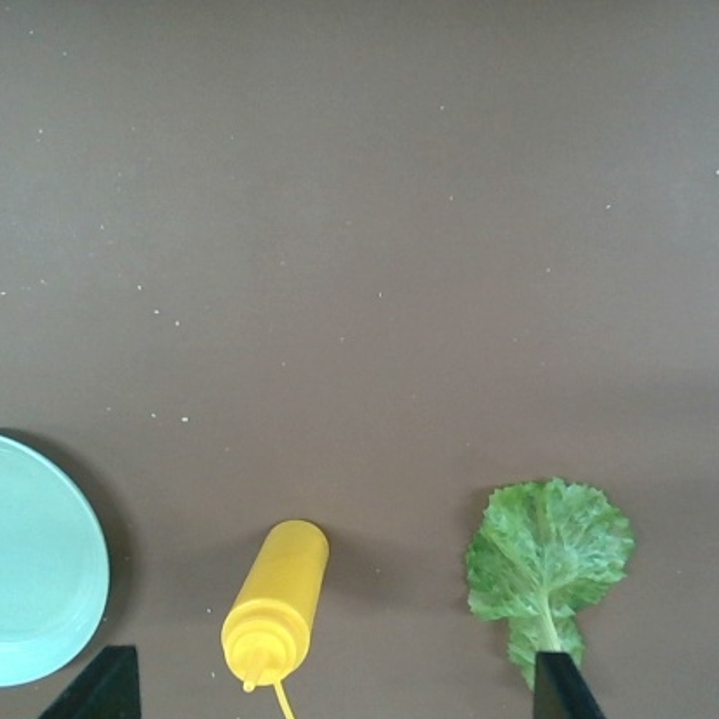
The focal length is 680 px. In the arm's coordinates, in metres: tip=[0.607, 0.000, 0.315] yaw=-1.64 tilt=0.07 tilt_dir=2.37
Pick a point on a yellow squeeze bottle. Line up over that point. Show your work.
Yellow squeeze bottle: pixel (265, 634)
Going straight down, the gripper lands at: (388, 428)
Offset right in the picture ≈ -0.060 m
Offset up in the picture ≈ -0.080 m
Picture right, in the arm's axes = (cos(yaw), sin(yaw)) = (cos(-1.64), sin(-1.64)) = (-0.069, -0.998)
Picture up, in the arm's axes = (-sin(yaw), cos(yaw)) = (0.998, -0.069)
Move = offset right × picture right + offset up × picture up = -0.060 × (-0.069, -0.998) + (-0.080) × (0.998, -0.069) = (-0.076, 0.065) m
Target = tip + move = (0.607, 0.000) + (-0.076, 0.065) = (0.531, 0.065) m
Length of the move = √((-0.076)² + 0.065²) = 0.100 m
Already lined up (within 0.02 m)? 0.100 ≥ 0.02, so no
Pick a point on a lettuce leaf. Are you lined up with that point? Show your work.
Lettuce leaf: pixel (551, 547)
Going straight down, the gripper lands at: (388, 428)
Offset right in the picture ≈ 0.112 m
Offset up in the picture ≈ -0.080 m
Picture right, in the arm's axes = (cos(yaw), sin(yaw)) = (cos(-1.64), sin(-1.64)) = (-0.069, -0.998)
Picture up, in the arm's axes = (-sin(yaw), cos(yaw)) = (0.998, -0.069)
Move = offset right × picture right + offset up × picture up = 0.112 × (-0.069, -0.998) + (-0.080) × (0.998, -0.069) = (-0.088, -0.106) m
Target = tip + move = (0.607, 0.000) + (-0.088, -0.106) = (0.519, -0.106) m
Length of the move = √((-0.088)² + (-0.106)²) = 0.138 m
Lined up (within 0.02 m)? 0.138 ≥ 0.02, so no
